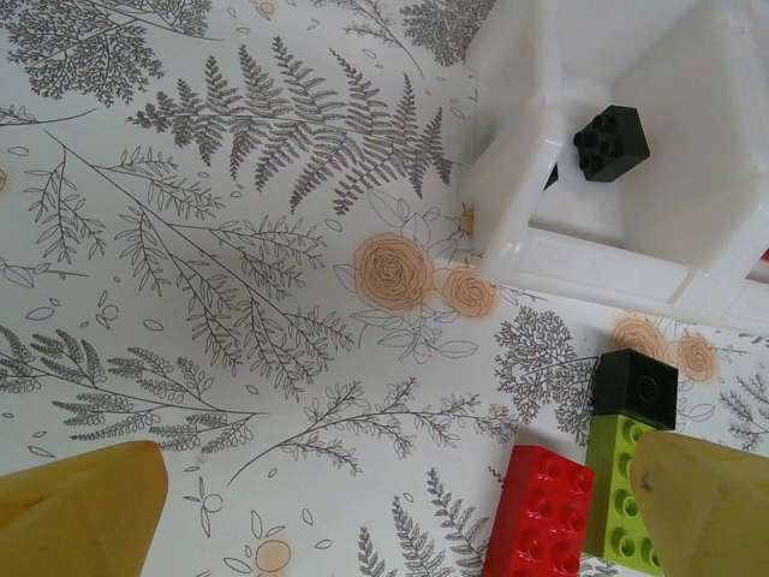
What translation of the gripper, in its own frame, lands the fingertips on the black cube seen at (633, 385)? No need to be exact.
12 cm right; 7 cm down; 11 cm forward
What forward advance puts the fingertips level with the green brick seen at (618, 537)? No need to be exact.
7 cm
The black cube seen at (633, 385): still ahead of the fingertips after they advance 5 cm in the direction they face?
yes
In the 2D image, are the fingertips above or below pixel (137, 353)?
below
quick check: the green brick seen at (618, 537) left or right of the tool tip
right
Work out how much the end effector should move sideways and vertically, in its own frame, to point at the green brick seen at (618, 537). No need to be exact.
10 cm right; 11 cm down
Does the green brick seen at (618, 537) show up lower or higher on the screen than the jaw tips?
lower
